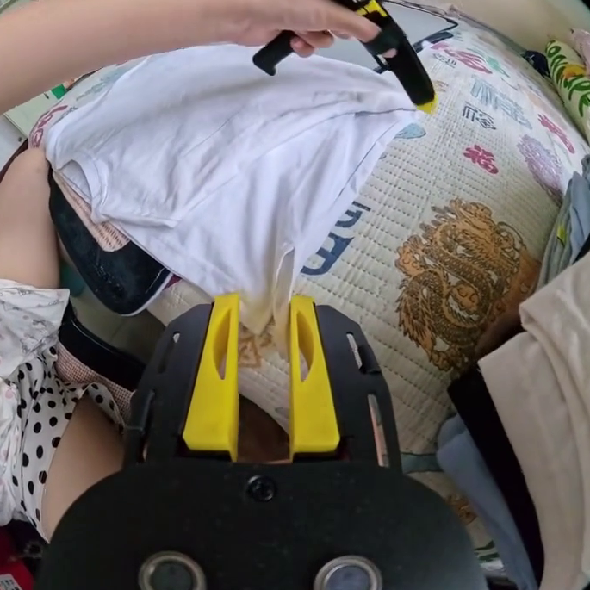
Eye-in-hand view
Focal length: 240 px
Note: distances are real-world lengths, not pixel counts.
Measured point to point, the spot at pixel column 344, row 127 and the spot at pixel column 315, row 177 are 117 mm apart.
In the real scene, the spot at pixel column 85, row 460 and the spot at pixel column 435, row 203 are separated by 654 mm, point to point.
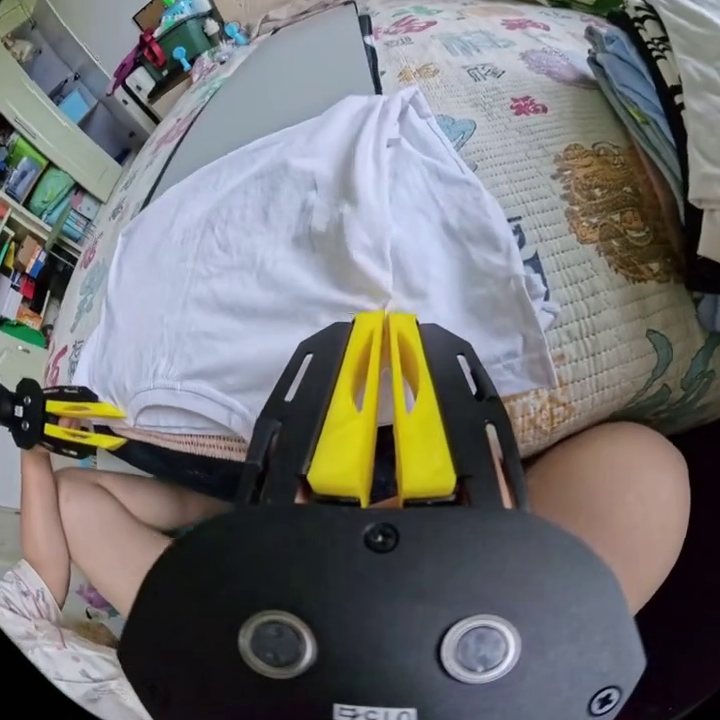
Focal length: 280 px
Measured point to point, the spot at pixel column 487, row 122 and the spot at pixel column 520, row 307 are 301 mm apart.
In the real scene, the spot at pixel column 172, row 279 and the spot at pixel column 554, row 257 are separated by 500 mm, point to point.
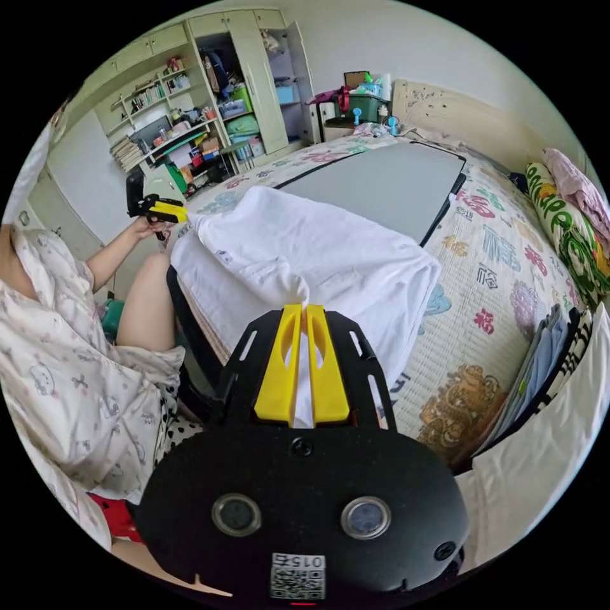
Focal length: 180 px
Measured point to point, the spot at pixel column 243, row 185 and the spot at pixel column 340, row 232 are 768 mm apart.
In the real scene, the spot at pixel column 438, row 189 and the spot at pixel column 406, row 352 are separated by 759 mm, point to point.
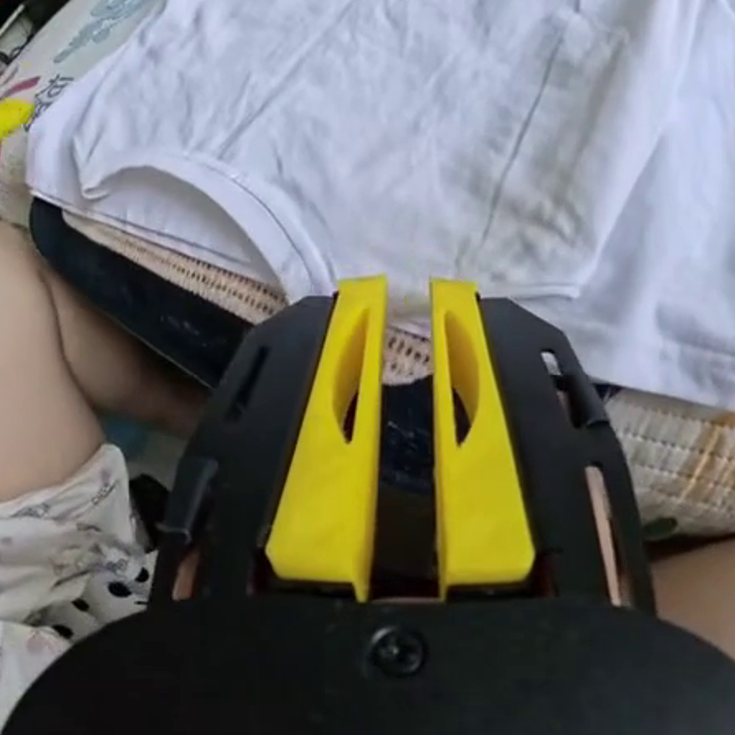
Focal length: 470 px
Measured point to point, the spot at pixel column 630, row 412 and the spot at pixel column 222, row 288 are 302 mm apart.
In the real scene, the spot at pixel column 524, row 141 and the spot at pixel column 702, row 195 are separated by 122 mm, point to point.
